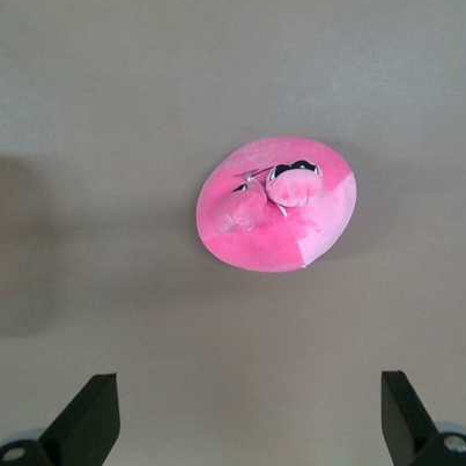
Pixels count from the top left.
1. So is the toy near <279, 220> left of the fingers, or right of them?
right
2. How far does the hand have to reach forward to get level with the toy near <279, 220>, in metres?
0.288
